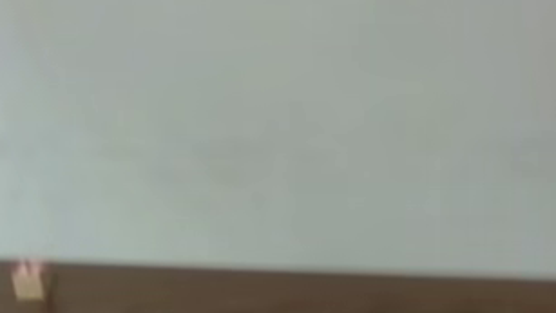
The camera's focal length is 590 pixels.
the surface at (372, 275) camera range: 62.9cm.
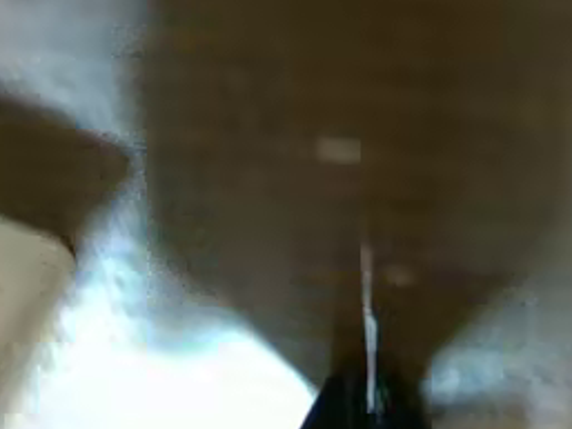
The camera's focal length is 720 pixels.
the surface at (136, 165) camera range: 8.3cm.
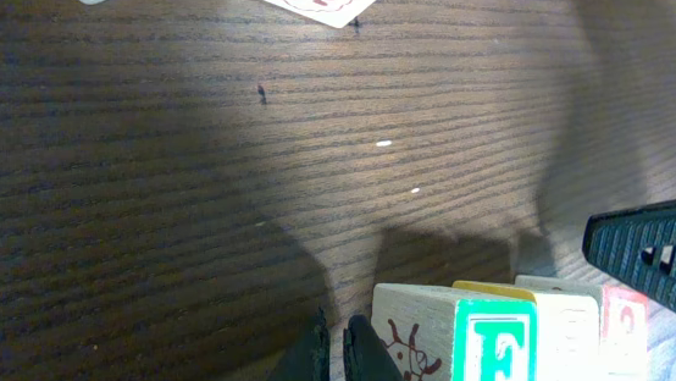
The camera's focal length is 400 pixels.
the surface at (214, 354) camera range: 8.9cm.
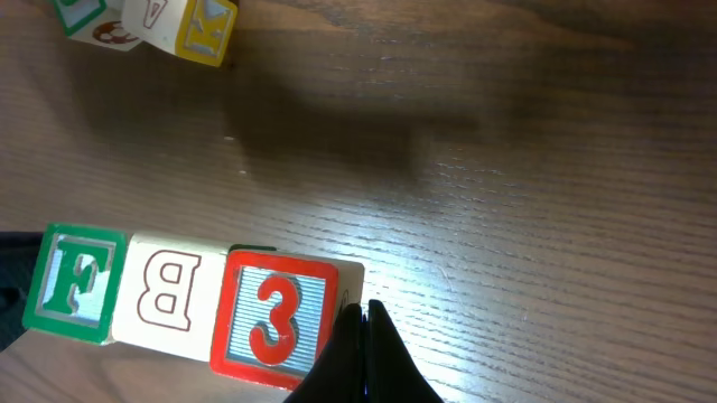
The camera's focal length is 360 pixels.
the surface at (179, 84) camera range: 18.5cm.
